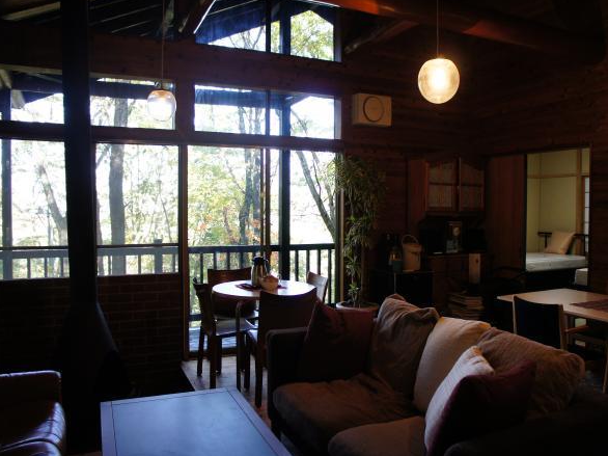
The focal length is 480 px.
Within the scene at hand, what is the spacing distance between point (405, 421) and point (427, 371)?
29 centimetres

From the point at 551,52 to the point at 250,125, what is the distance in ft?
9.70

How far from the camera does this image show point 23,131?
13.0 feet

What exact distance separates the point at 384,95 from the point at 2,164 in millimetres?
3863

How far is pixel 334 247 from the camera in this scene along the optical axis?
532 centimetres

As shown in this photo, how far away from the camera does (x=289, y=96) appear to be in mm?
5042

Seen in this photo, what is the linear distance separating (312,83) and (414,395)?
142 inches

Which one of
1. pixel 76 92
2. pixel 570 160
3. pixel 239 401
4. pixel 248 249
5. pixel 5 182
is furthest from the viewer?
pixel 570 160

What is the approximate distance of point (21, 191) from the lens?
13.4 ft

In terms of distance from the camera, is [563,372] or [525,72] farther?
[525,72]

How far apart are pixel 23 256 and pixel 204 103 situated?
6.93ft

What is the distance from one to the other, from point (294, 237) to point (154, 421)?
3044 mm

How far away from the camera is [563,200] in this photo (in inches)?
338

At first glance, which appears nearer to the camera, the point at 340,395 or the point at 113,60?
the point at 340,395

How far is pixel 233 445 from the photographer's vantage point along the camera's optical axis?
6.58ft

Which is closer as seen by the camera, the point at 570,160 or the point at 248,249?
the point at 248,249

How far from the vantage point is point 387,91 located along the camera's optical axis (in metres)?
5.46

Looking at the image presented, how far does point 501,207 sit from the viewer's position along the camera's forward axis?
5976 millimetres

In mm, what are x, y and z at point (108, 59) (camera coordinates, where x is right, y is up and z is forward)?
(-1733, 1489, 4232)

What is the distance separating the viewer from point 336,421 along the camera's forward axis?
7.20ft

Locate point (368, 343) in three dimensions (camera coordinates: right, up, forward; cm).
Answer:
(39, -69, 284)

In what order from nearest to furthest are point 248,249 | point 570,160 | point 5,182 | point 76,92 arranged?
point 76,92 < point 5,182 < point 248,249 < point 570,160

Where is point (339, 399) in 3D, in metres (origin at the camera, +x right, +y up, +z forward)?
(0.18, -0.87, 2.43)
